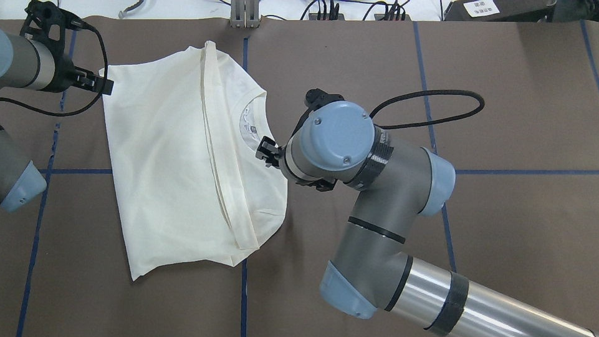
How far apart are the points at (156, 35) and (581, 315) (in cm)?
105.6
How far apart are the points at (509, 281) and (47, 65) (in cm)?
88.3
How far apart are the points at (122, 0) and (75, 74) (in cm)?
59.3
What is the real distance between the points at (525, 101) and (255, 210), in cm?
65.8
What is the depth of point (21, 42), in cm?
61.1
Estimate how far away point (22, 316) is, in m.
0.791
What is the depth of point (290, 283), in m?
0.818
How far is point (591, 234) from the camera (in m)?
0.861
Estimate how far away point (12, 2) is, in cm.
119.5
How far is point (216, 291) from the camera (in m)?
0.814
